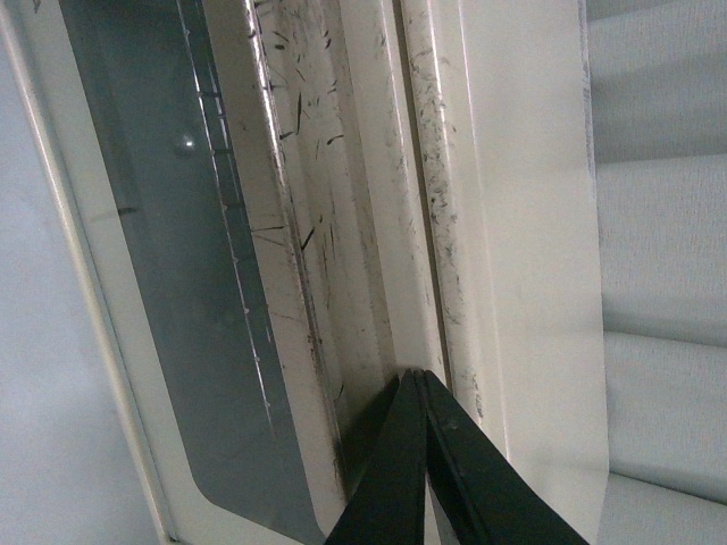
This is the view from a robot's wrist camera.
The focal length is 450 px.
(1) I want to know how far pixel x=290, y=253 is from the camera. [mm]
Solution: approximately 81 mm
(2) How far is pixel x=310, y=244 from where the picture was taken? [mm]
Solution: approximately 83 mm
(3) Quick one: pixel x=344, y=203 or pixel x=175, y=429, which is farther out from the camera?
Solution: pixel x=175, y=429
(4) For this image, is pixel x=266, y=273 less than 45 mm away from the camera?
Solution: nope
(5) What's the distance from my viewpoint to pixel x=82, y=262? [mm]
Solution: approximately 194 mm
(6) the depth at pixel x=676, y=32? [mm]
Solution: approximately 211 mm
